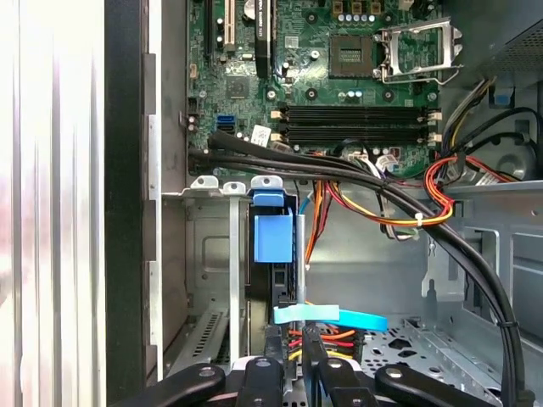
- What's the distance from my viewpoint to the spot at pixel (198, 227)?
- 0.339 m
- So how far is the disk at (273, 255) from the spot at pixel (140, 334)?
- 0.079 m
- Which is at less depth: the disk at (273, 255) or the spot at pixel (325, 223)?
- The disk at (273, 255)
